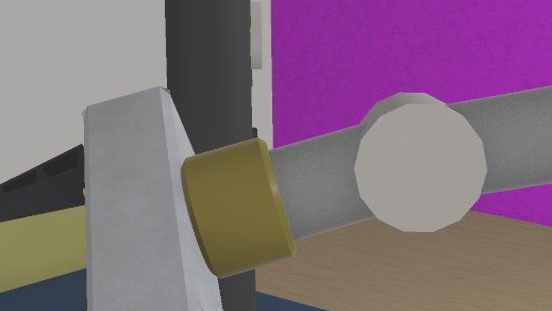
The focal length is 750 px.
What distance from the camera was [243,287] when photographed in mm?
621

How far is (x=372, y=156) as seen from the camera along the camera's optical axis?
1.121 feet

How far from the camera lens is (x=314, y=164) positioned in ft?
1.159

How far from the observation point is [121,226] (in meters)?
0.341

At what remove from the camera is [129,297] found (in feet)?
1.022

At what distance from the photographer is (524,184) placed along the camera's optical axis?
13.91 inches

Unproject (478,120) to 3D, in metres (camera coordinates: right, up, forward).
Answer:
(0.095, 0.016, 0.347)

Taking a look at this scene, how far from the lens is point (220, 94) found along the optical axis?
2.010ft

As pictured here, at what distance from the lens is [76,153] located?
0.413 m

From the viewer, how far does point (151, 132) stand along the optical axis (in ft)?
1.254
